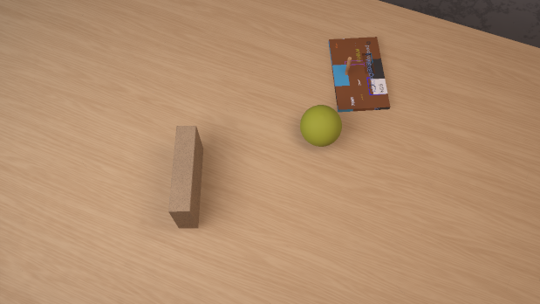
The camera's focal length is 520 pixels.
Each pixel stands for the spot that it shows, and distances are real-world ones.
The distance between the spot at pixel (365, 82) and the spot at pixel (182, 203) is 39.6 cm.
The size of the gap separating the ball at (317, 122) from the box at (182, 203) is 16.6 cm.
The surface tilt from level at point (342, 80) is 0°.
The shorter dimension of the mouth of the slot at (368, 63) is 1.8 cm.
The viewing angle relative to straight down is 24°.
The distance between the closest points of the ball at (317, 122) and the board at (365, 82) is 2.7 cm.
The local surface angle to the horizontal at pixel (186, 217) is 90°.
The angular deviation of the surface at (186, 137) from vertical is 90°.
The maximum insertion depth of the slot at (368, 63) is 0.7 cm.
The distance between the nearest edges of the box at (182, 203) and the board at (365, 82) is 24.3 cm.
